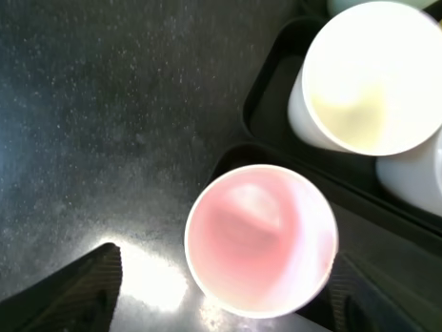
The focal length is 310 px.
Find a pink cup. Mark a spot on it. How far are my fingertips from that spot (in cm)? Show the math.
Where the fingertips would meet: at (212, 286), depth ≈ 9.6 cm
Pink cup: at (261, 240), depth ≈ 17.9 cm
Forward = object depth − fingertip depth = 17.9 − 9.6 = 8.3 cm
Right of the fingertips ≈ 2.9 cm
Down from the fingertips ≈ 0.3 cm
Distance = √(forward² + right² + down²) = √(8.3² + 2.9² + 0.3²) = 8.8 cm
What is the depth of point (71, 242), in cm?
24.0
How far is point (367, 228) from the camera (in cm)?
24.0
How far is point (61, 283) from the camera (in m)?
0.072
